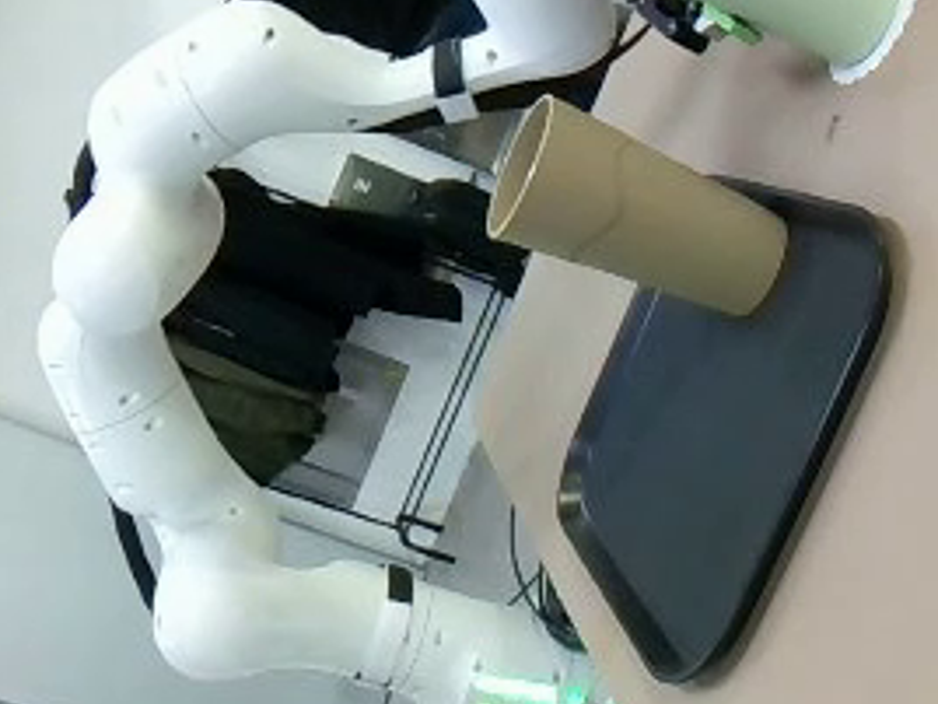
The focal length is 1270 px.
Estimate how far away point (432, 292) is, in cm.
420.7
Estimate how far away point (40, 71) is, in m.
4.28
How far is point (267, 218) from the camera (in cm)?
413.2
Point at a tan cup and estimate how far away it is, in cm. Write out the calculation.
Location: (589, 194)
Endpoints: (621, 275), (660, 155)
Apparent size = √((660 − 621)² + (275 − 155)²) = 126 px
True size ≈ 6.9 cm
Depth = focal length × true size ÷ apparent size = 1270 × 6.9 ÷ 126 = 69.5 cm
